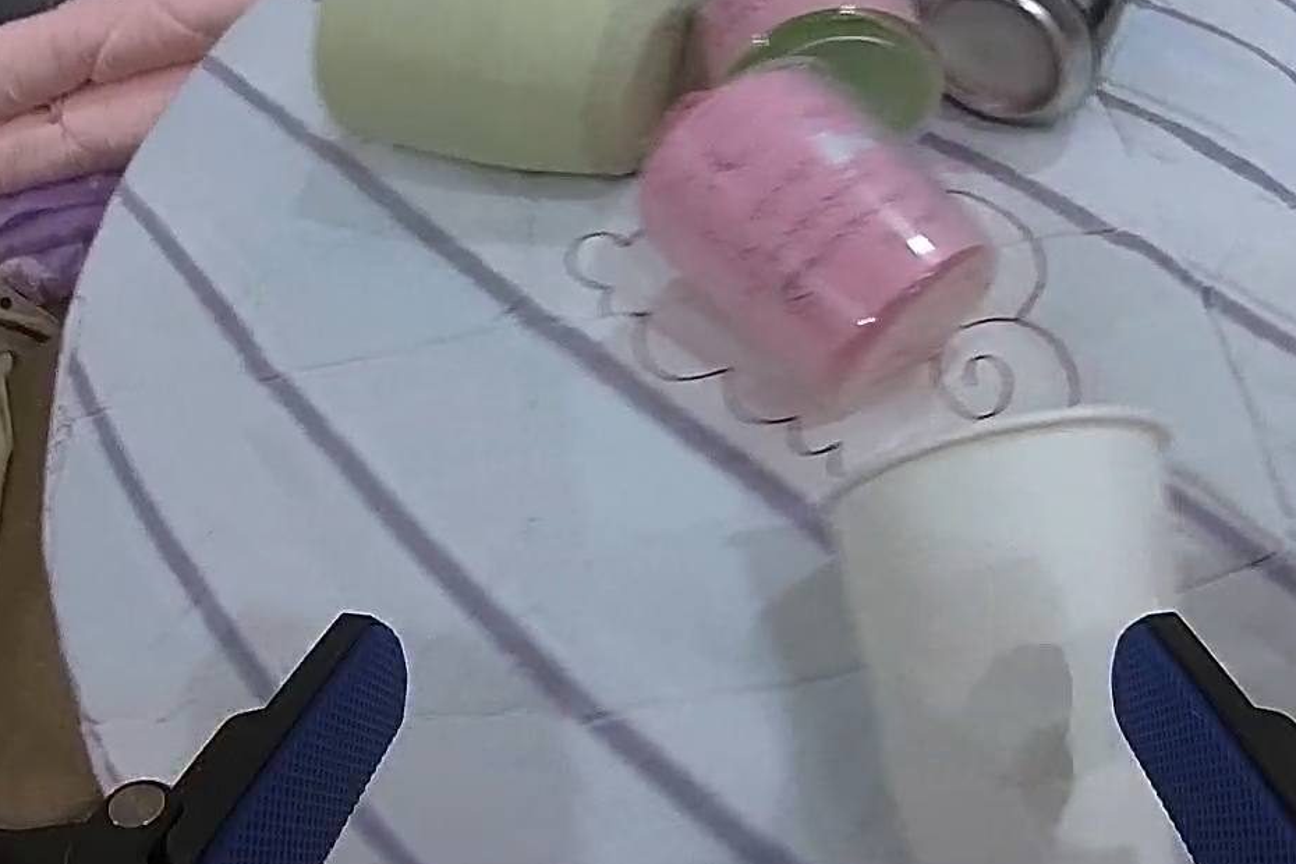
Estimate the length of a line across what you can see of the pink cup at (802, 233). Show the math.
True size: about 5.6 cm
Endpoints: (725, 318), (887, 141)
Size in pixels = sqrt((887 - 725)^2 + (318 - 141)^2) = 240 px
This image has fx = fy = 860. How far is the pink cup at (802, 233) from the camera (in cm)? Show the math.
Distance from the camera = focal length * true size / size in pixels = 860 * 5.6 / 240 = 20.1 cm
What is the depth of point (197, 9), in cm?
66.3
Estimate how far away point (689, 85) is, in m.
0.260
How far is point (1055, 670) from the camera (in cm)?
13.1
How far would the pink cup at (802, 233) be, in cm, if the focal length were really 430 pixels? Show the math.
Distance from the camera = focal length * true size / size in pixels = 430 * 5.6 / 240 = 10.0 cm
